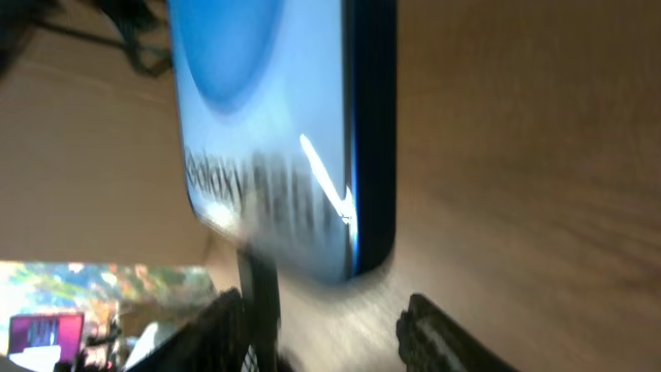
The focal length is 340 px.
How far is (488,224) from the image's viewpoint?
0.911 ft

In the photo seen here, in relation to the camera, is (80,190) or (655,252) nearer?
(655,252)

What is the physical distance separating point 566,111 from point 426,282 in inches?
7.22

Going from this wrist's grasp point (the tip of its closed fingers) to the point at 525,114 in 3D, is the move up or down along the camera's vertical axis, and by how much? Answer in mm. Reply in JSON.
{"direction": "up", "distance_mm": 92}

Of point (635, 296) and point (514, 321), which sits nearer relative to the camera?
point (635, 296)

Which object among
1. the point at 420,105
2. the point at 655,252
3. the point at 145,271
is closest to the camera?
the point at 655,252

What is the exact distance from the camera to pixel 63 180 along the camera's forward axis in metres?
0.670

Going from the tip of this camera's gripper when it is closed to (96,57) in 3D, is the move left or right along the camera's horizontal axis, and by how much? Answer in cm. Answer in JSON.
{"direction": "left", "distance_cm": 44.7}

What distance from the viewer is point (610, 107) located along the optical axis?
22.2cm

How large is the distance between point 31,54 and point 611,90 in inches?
32.47

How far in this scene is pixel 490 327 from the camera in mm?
263

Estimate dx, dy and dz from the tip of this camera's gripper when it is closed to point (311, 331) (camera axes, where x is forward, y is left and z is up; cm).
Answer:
(35.5, 2.2, -16.2)

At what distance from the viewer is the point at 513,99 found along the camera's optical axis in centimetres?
27.7

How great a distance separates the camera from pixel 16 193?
2.090 feet

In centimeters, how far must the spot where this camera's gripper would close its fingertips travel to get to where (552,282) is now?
21.3

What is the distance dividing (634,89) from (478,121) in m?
0.106

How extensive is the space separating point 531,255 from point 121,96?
759 millimetres

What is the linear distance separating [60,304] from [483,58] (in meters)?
2.649

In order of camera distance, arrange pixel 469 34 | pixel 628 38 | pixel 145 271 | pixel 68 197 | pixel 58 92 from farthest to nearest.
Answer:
pixel 145 271 > pixel 68 197 > pixel 58 92 > pixel 469 34 > pixel 628 38

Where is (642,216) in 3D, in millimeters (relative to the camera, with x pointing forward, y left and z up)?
(201, -191, -19)

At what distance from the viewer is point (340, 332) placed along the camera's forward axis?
0.403 metres

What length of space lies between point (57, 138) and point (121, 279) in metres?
1.926

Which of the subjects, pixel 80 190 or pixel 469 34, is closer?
pixel 469 34

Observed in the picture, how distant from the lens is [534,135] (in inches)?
10.21

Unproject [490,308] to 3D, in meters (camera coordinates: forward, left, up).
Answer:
(0.265, -0.129, -0.098)

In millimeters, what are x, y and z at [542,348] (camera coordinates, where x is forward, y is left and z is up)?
(231, -150, -114)

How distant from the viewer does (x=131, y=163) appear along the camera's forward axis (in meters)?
0.729
